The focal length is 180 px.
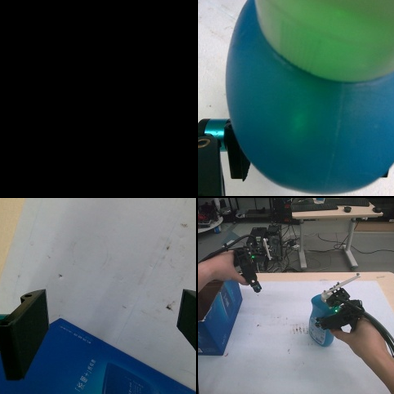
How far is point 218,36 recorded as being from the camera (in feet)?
0.791

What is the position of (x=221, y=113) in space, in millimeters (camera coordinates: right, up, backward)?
(-87, -19, -201)

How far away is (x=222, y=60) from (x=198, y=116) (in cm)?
7.8

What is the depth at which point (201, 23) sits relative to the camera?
0.246m

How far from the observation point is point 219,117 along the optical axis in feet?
0.653

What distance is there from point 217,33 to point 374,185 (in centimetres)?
27.1

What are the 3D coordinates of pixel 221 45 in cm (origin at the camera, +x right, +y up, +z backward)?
(-10.1, 7.2, -23.6)

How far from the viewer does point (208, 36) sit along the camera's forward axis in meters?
0.239

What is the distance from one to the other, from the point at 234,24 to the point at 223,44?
1.46 inches

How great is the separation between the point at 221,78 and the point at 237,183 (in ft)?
0.404

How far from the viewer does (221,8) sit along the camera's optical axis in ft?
0.855

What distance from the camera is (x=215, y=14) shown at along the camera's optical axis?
10.05 inches

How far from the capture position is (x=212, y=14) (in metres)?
0.255

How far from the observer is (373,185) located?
192mm

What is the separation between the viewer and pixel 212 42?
23.6 cm

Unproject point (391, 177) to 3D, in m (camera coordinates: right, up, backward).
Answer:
(0.103, -0.086, -0.198)
